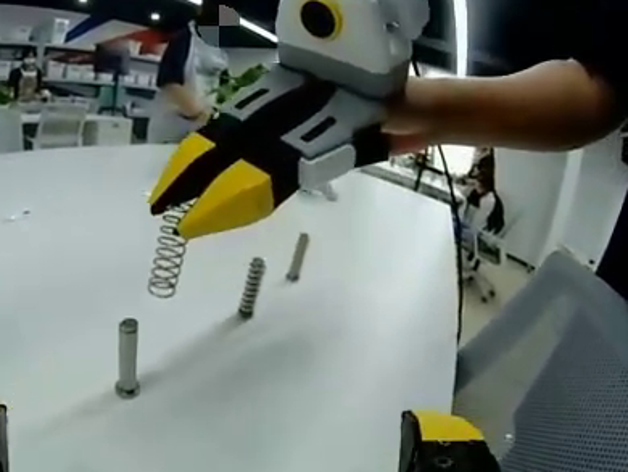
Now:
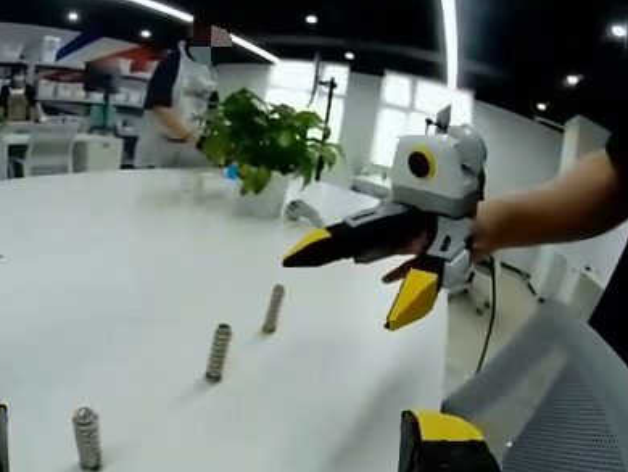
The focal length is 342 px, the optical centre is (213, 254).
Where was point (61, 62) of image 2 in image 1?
[71, 43]
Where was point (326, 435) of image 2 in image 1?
[354, 368]
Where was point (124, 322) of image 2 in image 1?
[154, 267]
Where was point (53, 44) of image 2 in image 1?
[63, 26]
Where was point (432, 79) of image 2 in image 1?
[442, 69]
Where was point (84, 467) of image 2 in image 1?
[122, 391]
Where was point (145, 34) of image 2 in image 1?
[155, 17]
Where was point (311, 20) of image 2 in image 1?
hidden
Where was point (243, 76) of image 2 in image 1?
[253, 60]
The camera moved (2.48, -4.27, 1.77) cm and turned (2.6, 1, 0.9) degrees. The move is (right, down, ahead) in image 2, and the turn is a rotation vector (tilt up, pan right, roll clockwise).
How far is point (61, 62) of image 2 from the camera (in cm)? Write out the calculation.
Same point in image 1: (71, 43)
Lens distortion: too large to triangulate
Depth by eye ≈ 424.0 cm
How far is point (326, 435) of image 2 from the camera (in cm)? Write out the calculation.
Same point in image 1: (354, 368)
Lens distortion: too large to triangulate
Depth by eye ≈ 24.4 cm
